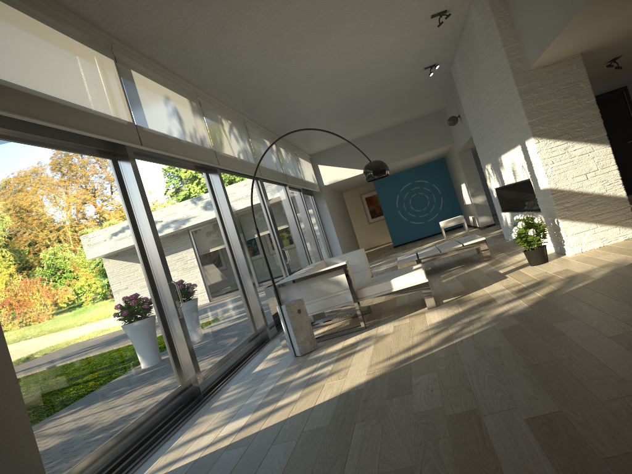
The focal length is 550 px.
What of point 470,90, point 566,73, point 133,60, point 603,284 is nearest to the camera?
point 603,284

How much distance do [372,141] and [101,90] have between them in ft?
32.9

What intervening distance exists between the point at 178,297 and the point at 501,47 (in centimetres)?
413

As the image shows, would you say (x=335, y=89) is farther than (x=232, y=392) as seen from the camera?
Yes

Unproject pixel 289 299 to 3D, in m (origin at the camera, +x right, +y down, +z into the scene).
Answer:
(-0.26, 0.68, 5.35)

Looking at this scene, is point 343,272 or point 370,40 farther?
point 370,40

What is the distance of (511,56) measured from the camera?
224 inches

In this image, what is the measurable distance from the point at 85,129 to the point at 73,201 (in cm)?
50

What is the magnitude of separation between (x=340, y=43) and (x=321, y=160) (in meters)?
7.43

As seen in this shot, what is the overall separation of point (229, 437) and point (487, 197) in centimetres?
1573

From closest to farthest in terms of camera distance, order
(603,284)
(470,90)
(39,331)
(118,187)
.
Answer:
(39,331), (603,284), (118,187), (470,90)

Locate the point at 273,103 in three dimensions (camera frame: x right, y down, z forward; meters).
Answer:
(-0.63, -1.86, 8.06)

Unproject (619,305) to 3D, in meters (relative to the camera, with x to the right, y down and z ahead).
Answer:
(1.85, 0.46, 3.34)

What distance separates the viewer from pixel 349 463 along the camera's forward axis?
2.29m

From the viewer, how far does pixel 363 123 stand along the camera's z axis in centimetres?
1186

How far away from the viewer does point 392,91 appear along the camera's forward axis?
968 centimetres

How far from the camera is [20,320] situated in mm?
2921

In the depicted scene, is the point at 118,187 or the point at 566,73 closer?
the point at 118,187

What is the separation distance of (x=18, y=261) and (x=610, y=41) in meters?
5.60

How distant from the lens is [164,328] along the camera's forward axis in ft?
14.4

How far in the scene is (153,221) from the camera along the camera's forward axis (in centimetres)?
451

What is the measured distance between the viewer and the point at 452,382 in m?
2.91

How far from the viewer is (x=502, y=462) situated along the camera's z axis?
1.91 metres
